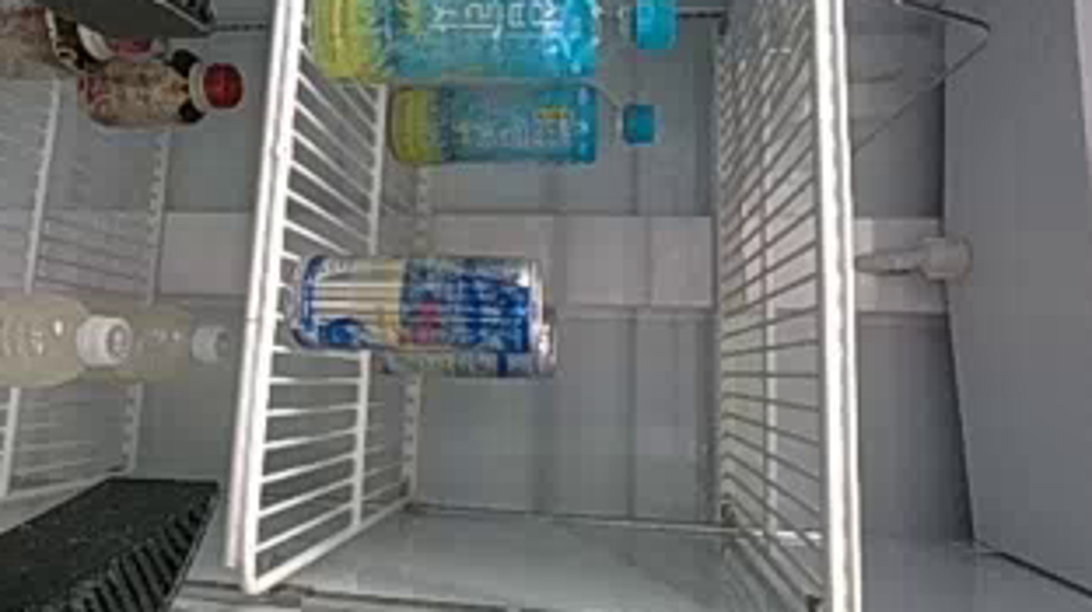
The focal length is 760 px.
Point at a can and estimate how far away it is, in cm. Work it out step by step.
Position in the image: (383, 302)
Edges: (292, 300), (540, 305)
Size in the image = √((540 − 292)² + (305 − 300)²) = 248 px
Physical size ≈ 13.2 cm
Depth = focal length × physical size / size in the image = 760 × 13.2 / 248 = 40.5 cm
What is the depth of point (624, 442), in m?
0.692
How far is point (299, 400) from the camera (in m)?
0.683
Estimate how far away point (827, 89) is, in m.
0.369
